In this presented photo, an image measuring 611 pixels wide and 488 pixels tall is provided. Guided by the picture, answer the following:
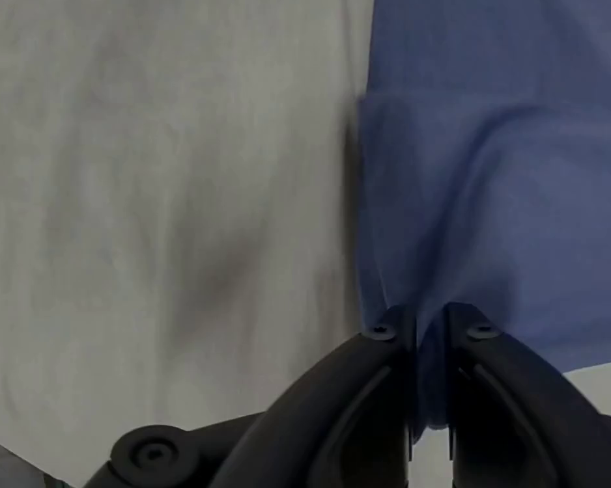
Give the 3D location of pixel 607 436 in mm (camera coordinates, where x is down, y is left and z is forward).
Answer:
(38, -46, 45)

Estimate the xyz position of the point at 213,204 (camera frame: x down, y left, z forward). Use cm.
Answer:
(-1.5, 4.0, 16.2)

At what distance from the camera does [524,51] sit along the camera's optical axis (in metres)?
0.156

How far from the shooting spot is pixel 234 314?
0.151 m

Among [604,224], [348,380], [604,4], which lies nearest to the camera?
[348,380]

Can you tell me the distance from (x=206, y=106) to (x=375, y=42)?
3.66 inches

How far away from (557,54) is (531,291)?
5.46 inches

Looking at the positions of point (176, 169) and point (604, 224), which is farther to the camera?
point (176, 169)

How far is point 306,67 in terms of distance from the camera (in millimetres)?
173

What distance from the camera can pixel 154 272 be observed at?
15.9 cm

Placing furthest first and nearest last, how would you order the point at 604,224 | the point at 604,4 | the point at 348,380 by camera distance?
the point at 604,4 > the point at 604,224 > the point at 348,380

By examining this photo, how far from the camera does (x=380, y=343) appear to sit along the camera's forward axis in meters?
0.092

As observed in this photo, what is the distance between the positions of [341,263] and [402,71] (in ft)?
0.320

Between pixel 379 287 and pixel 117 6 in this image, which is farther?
pixel 117 6

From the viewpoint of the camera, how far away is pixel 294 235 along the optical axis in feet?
0.505

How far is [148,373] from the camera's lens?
15.2 cm

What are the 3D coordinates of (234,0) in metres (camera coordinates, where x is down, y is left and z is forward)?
(-0.139, 0.052, 0.191)

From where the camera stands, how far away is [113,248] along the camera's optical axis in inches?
6.46

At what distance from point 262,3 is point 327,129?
9.7cm

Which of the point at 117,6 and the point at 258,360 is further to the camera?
the point at 117,6

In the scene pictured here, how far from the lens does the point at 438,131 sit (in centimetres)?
14.4

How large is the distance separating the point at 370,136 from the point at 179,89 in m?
0.105

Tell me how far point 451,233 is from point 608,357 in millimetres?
93
